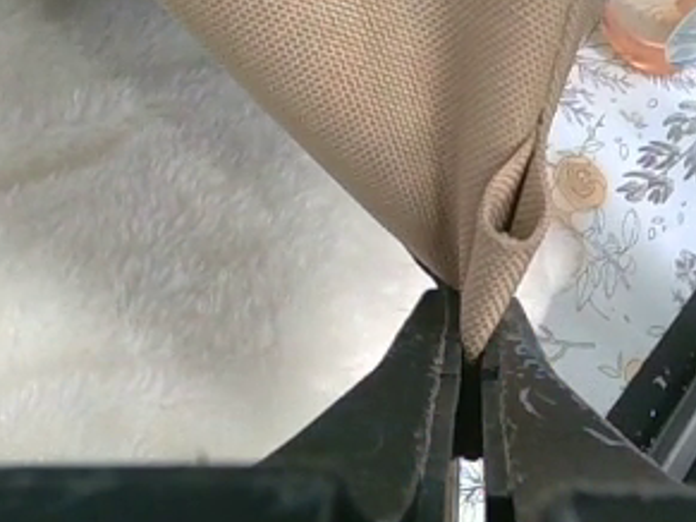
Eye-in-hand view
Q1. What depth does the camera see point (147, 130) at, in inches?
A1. Roughly 9.2 in.

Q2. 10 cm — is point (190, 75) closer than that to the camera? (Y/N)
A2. N

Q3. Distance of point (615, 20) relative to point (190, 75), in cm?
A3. Around 26.2 cm.

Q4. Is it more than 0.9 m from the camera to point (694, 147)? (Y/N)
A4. N

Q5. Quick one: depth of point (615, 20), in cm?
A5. Its depth is about 43.5 cm.

